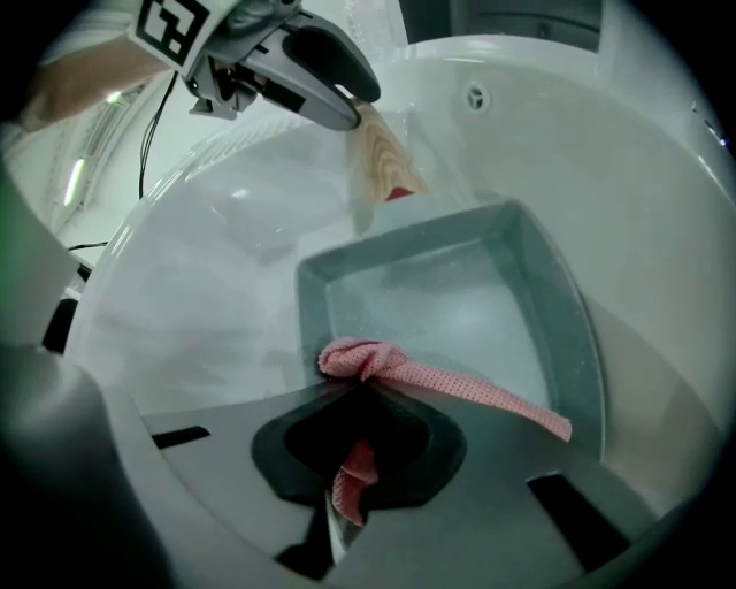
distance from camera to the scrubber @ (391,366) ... 109 mm
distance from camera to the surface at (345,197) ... 191 mm
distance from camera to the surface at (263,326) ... 165 mm
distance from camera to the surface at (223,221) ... 171 mm
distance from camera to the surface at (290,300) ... 169 mm
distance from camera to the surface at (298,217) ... 194 mm
